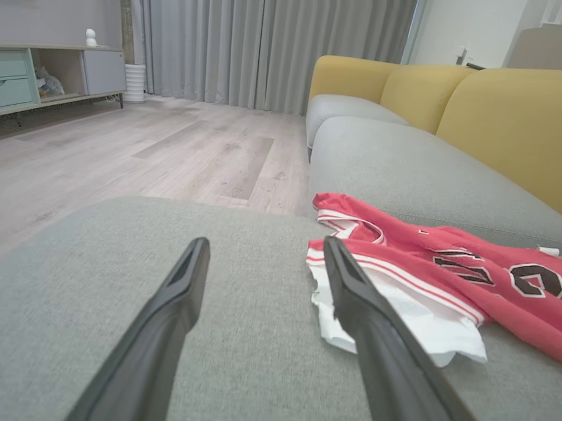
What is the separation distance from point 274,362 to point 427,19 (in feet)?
10.969

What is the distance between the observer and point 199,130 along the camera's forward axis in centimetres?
224.7

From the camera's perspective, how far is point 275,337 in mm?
212

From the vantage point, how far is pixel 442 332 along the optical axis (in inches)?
8.52

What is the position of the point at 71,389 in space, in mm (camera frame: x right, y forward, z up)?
(-129, 160, -110)

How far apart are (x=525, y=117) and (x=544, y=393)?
1.039 meters

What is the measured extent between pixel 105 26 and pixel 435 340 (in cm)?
344.2

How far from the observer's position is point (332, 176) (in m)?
0.739

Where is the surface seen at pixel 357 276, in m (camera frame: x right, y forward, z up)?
(0.022, 0.084, -0.019)

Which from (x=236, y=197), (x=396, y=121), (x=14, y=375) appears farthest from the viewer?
(x=396, y=121)

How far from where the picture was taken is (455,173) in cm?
73.6

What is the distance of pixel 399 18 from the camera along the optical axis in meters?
3.043

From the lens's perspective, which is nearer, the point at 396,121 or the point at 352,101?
the point at 396,121

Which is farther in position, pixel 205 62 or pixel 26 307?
pixel 205 62

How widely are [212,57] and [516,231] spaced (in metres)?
3.471

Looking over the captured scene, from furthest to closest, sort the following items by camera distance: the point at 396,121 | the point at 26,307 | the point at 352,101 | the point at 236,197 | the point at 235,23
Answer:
the point at 235,23, the point at 352,101, the point at 396,121, the point at 236,197, the point at 26,307

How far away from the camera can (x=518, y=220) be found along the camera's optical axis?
587 millimetres

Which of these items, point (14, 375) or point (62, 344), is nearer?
point (14, 375)

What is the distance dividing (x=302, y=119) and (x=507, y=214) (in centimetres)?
280.0

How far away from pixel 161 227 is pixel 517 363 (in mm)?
362

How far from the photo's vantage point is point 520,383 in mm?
201

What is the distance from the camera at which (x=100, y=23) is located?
252.2cm

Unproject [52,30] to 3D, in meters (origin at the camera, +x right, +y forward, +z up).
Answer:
(-1.716, 2.041, 1.369)
